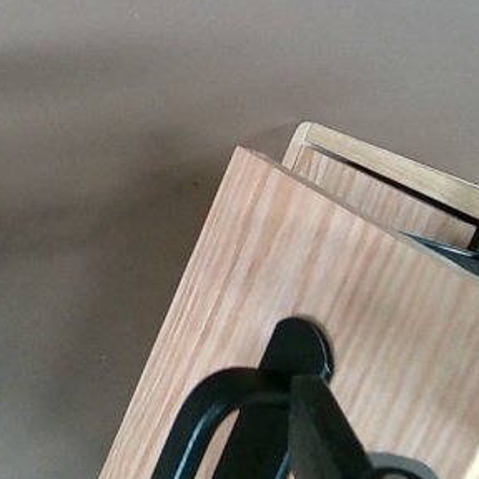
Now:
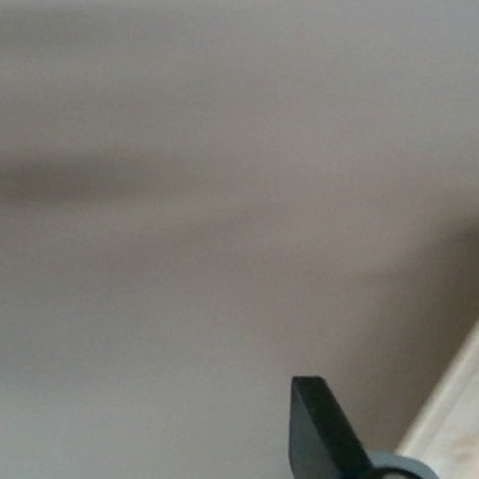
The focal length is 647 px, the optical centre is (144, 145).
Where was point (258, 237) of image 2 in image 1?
out of view
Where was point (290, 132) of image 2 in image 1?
out of view
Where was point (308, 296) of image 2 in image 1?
[3, 281]
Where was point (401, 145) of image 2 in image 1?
[84, 86]
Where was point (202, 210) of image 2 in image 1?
out of view
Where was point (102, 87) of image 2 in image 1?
out of view
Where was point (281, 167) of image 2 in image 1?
out of view
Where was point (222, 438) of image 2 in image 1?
out of view
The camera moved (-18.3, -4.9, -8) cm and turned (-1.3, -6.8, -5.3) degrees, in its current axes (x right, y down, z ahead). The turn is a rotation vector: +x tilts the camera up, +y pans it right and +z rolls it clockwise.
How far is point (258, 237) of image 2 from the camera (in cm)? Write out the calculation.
In image 1: out of view, so can't triangulate
Depth by eye ≈ 49.5 cm
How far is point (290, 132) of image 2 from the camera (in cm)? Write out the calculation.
In image 1: out of view, so can't triangulate
Depth by eye ≈ 47.0 cm
